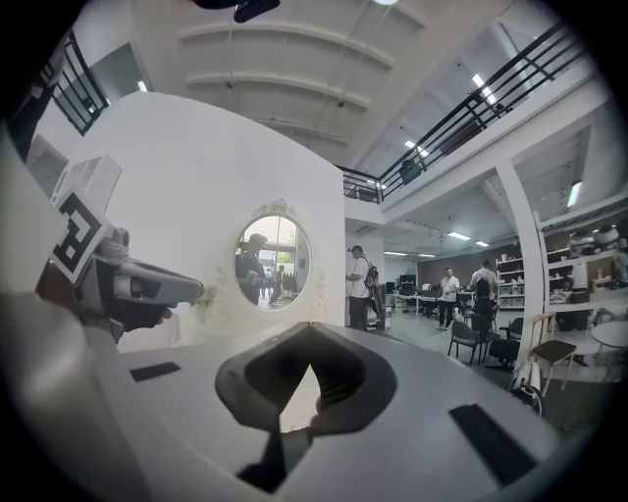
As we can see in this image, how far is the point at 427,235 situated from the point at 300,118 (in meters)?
5.17

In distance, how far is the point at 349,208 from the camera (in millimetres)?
2808

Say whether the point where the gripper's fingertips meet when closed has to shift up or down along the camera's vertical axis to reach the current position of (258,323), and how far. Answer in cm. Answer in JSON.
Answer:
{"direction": "down", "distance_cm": 35.9}

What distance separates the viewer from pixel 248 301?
75.0 centimetres

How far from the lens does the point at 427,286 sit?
465.9 cm

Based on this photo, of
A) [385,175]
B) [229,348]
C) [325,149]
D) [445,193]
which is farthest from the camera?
[325,149]

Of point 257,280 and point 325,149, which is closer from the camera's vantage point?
point 257,280

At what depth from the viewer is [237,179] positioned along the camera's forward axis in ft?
2.69

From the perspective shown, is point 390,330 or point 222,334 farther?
point 390,330

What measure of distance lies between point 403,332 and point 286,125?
6.84 meters

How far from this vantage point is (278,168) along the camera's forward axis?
93.2 centimetres

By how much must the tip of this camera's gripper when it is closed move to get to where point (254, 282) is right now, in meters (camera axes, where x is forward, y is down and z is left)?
(0.680, 0.141, 0.329)

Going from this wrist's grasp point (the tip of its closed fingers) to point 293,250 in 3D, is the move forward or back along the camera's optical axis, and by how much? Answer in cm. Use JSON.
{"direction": "forward", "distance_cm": 78.6}

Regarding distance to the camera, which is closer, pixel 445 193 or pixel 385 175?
pixel 445 193

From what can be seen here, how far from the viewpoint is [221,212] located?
758mm

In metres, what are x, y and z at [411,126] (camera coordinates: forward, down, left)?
(2.864, -3.270, -2.611)

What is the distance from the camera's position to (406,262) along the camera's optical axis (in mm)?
5284

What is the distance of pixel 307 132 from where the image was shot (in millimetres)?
4162

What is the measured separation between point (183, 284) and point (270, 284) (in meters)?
0.70

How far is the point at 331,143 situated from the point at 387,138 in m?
2.05

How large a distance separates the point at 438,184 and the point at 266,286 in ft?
8.74

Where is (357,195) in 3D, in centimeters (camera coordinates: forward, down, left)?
(315.7, -119.4, -97.5)

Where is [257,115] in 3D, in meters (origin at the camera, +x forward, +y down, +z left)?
(3.539, -4.203, 1.789)

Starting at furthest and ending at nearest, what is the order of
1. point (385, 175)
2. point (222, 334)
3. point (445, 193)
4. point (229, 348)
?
point (385, 175) > point (445, 193) > point (222, 334) > point (229, 348)

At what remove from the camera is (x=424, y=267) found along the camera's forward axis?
16.734ft

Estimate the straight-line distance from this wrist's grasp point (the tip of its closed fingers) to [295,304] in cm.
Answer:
74.9

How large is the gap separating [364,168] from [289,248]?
4774 millimetres
